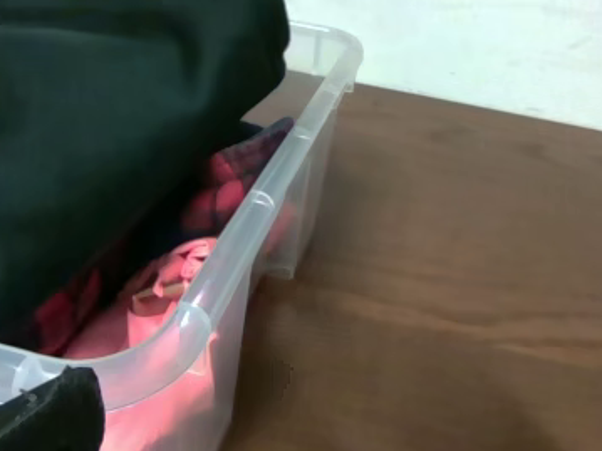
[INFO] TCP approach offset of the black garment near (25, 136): 104 millimeters.
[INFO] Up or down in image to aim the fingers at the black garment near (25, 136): Up.
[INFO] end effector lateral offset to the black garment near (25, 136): 117 millimeters left.
